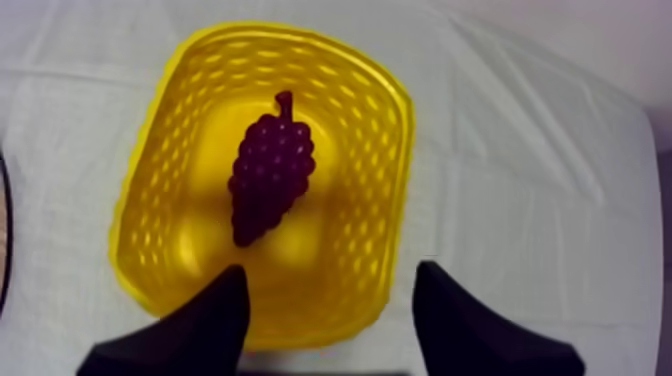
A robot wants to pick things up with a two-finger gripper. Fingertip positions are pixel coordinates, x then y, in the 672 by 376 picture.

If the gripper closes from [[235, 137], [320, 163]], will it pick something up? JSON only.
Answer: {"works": true}

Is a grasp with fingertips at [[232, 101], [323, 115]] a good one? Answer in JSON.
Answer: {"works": false, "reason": "off_balance"}

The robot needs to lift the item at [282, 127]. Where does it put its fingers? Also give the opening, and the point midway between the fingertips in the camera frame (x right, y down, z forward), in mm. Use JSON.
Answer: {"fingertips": [[223, 158], [318, 187]], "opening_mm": 84, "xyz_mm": [-63, -13, 321]}

